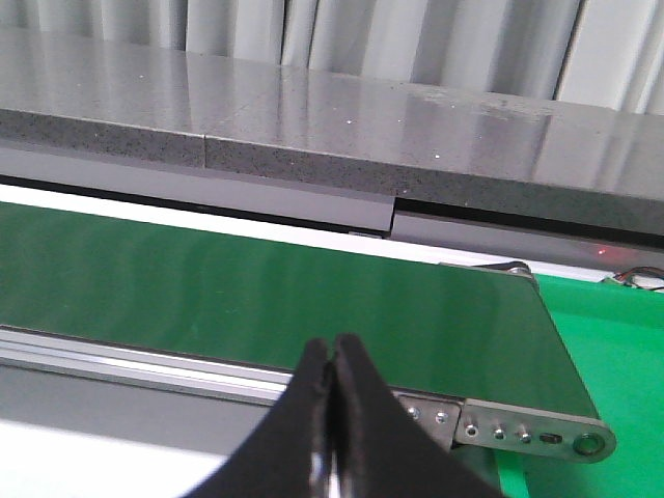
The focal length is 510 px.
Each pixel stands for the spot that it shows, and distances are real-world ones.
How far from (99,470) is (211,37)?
1.031 metres

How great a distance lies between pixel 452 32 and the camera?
1105 millimetres

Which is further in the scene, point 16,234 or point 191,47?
point 191,47

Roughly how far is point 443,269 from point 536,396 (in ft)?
0.452

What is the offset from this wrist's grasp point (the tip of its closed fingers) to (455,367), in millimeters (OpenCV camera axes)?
(71, 44, 183)

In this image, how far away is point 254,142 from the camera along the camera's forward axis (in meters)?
0.572

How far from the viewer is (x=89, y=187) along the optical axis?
0.622 m

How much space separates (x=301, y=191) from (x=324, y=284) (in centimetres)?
25.2

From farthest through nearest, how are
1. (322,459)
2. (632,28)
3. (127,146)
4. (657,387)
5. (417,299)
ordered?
1. (632,28)
2. (127,146)
3. (657,387)
4. (417,299)
5. (322,459)

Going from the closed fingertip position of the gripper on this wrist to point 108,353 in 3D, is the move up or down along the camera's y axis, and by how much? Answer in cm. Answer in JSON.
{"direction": "down", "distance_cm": 3.3}

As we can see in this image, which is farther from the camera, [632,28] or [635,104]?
[635,104]

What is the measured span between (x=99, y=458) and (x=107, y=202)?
14.55 inches

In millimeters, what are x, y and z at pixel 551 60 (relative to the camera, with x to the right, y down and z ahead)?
(465, -368, 1077)

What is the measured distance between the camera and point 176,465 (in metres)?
0.306

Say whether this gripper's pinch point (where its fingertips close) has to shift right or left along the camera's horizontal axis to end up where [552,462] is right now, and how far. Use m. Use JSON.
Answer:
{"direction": "right", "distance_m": 0.140}

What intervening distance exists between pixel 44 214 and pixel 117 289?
0.136 m

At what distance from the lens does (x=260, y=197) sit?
0.608 meters

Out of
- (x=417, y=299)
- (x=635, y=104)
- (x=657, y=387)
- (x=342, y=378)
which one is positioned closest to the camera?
(x=342, y=378)

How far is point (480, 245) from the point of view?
60.8 centimetres

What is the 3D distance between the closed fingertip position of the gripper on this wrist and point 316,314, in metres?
0.217

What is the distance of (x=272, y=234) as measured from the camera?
588mm

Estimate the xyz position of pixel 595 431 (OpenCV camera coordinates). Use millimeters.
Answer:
(140, 102, 271)

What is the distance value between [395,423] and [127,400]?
0.306 m

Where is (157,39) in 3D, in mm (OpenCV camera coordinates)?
(-382, -438, 1145)

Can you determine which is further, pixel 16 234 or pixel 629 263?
pixel 629 263

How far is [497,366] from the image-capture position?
30.4 centimetres

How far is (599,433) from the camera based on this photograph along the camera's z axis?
271 millimetres
